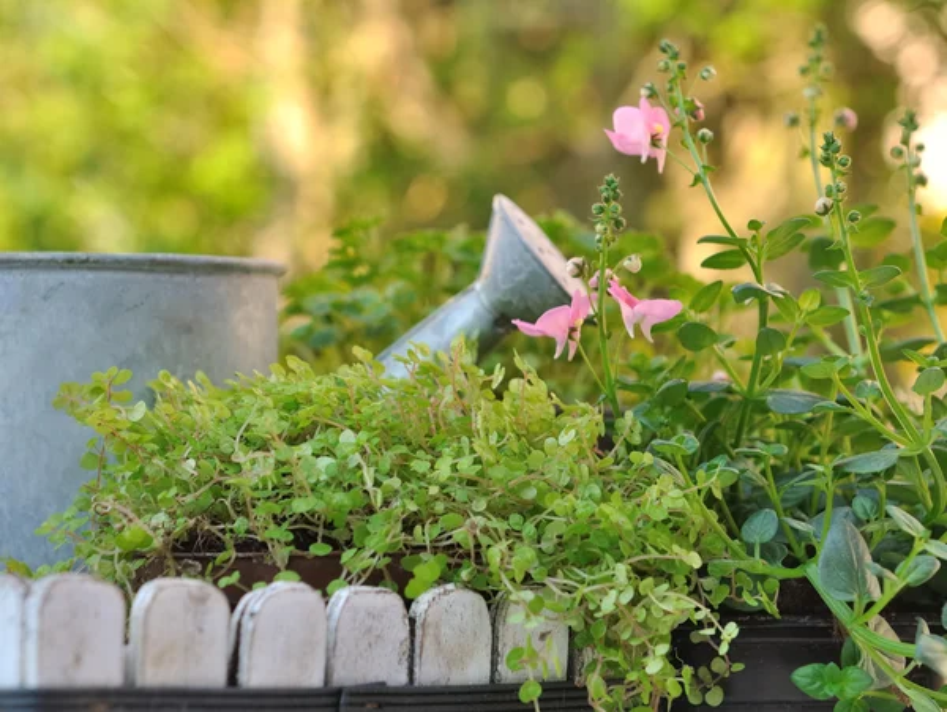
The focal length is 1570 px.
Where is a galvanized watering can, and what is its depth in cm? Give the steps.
Location: (496, 289)
Endpoints: (395, 376), (551, 242)
Apparent size = sqrt((551 - 395)**2 + (376 - 242)**2) = 206 px
True size ~ 8.0 cm
Depth = focal length * true size / apparent size = 1570 * 8.0 / 206 = 61.0 cm
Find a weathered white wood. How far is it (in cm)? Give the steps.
Location: (73, 633)
Endpoints: (70, 685), (76, 573)
Apparent size = sqrt((76 - 70)**2 + (685 - 573)**2) = 112 px
True size ~ 3.0 cm
Depth = focal length * true size / apparent size = 1570 * 3.0 / 112 = 42.1 cm
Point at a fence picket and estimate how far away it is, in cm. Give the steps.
Location: (179, 635)
Endpoints: (174, 685), (183, 578)
Apparent size = sqrt((183 - 174)**2 + (685 - 578)**2) = 107 px
True size ~ 3.0 cm
Depth = focal length * true size / apparent size = 1570 * 3.0 / 107 = 44.0 cm
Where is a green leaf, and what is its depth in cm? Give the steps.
Location: (846, 564)
Endpoints: (835, 521), (856, 599)
Apparent size = sqrt((856 - 835)**2 + (599 - 521)**2) = 81 px
True size ~ 2.4 cm
Depth = focal length * true size / apparent size = 1570 * 2.4 / 81 = 46.5 cm
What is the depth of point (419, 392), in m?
0.514
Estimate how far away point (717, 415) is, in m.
0.565
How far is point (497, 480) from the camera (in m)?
0.479
